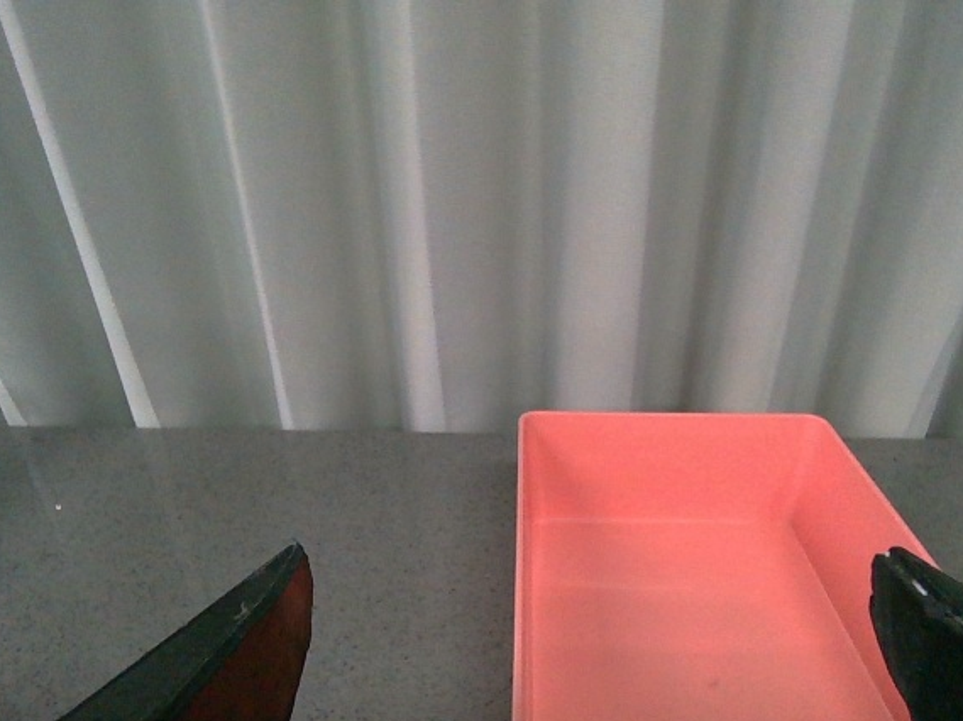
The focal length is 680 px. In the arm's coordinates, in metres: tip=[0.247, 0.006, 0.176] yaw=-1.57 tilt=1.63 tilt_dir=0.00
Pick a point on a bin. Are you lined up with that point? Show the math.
Bin: pixel (659, 642)
Going straight down, the gripper lands: below the picture
Error right in the picture ≈ 0.081 m
Error up in the picture ≈ 0.265 m
Picture right, in the arm's axes = (cos(yaw), sin(yaw)) = (cos(-1.57), sin(-1.57)) = (0.001, -1.000)
Picture up, in the arm's axes = (-sin(yaw), cos(yaw)) = (1.000, 0.001)
Move = error right * picture right + error up * picture up = 0.081 * (0.001, -1.000) + 0.265 * (1.000, 0.001) = (0.265, -0.081) m
Goal = tip + move = (0.247, 0.006) + (0.265, -0.081) = (0.512, -0.075) m
Distance to move = sqrt(0.265^2 + (-0.081)^2) = 0.277 m
Lined up (within 0.02 m)? 0.277 >= 0.02, so no
